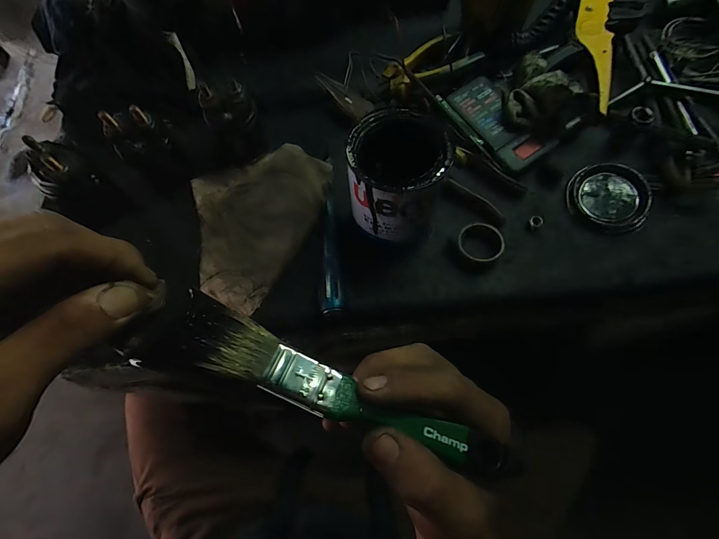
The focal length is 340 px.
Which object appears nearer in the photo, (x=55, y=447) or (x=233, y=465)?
(x=233, y=465)

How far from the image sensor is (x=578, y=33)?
0.372 meters

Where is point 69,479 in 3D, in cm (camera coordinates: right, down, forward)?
(-88.7, 64.2, 103.2)

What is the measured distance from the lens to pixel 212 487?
1.547ft

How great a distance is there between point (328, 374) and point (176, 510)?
17.85 inches

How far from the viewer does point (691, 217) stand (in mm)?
338

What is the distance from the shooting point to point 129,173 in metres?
0.376

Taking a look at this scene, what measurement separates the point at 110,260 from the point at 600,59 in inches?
18.79

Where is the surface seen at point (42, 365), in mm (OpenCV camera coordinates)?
(-124, 37, 132)

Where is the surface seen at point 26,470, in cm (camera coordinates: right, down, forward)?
(-104.3, 62.8, 105.7)

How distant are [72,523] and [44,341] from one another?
1.312 m

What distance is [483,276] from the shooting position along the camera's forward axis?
1.062 ft

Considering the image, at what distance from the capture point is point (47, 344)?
0.444 feet

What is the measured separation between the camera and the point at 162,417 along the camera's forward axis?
0.515 m

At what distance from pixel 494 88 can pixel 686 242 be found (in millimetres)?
248

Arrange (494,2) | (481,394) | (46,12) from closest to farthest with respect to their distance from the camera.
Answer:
(481,394) < (494,2) < (46,12)

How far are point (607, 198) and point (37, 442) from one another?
5.266 ft

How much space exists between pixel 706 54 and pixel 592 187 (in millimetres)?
251

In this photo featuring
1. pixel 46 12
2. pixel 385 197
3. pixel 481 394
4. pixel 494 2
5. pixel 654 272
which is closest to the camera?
pixel 481 394

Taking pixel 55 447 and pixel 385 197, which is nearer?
pixel 385 197

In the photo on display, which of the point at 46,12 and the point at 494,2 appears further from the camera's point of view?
the point at 46,12

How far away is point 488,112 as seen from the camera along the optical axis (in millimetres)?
371

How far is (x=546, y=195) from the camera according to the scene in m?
0.359
